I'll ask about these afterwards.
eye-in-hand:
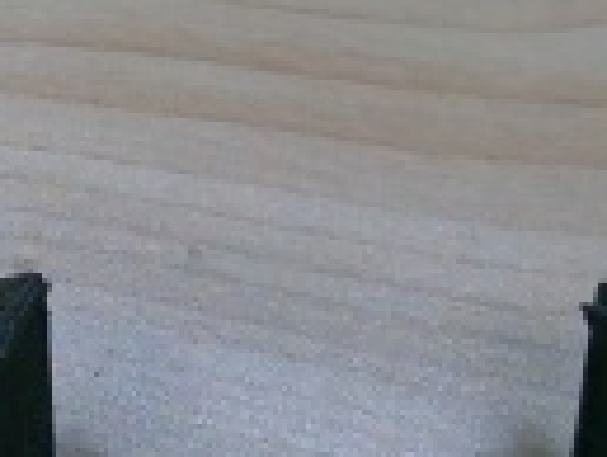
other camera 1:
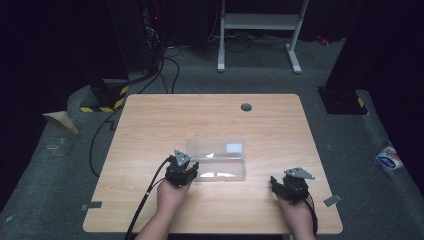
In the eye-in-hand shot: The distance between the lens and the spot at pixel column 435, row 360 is 11.6 centimeters.
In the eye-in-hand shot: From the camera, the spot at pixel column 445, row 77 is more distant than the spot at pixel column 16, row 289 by 5.1 centimeters.
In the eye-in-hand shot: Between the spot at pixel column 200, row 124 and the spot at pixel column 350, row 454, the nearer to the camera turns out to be the spot at pixel column 350, row 454.
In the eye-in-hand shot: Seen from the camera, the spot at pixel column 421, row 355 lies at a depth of 11.7 centimeters.
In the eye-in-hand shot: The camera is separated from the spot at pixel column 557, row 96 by 14.0 centimeters.
